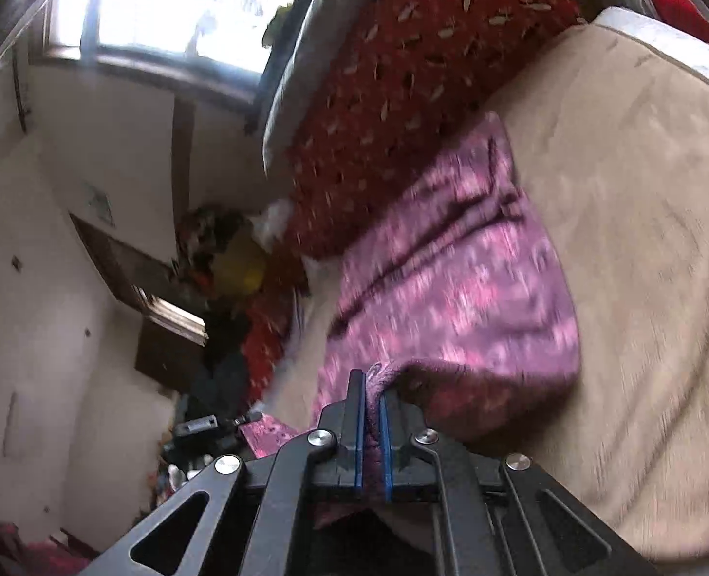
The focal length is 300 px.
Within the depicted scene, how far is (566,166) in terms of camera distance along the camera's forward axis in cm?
19.5

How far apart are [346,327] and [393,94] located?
17.44 inches

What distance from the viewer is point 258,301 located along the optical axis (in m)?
1.238

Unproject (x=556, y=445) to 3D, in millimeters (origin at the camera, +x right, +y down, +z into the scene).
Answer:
(115, 89, 125)

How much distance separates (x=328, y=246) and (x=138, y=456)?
3.904 m

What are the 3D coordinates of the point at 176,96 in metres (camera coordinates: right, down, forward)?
(-0.678, -0.726, 0.811)

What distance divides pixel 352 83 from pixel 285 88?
13.9 centimetres

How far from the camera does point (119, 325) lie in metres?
3.047

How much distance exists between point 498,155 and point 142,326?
406.0cm

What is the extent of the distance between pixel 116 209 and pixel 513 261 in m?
2.165

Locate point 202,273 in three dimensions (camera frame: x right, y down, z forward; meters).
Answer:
(-0.676, -0.067, 1.216)

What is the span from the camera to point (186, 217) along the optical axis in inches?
48.25

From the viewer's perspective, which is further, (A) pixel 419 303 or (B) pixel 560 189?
(A) pixel 419 303

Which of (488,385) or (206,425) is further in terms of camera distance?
(206,425)

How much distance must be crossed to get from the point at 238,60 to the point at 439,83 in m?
0.777

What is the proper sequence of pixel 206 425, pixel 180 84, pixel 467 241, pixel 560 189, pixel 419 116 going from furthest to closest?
1. pixel 180 84
2. pixel 419 116
3. pixel 206 425
4. pixel 467 241
5. pixel 560 189

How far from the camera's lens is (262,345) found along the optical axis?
1154 mm

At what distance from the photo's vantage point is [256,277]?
1250 millimetres

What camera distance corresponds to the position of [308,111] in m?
0.558

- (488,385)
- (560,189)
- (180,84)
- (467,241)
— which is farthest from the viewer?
(180,84)

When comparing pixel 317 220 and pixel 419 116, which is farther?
pixel 317 220

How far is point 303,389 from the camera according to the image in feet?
2.051

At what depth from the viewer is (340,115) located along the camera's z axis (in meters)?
0.550
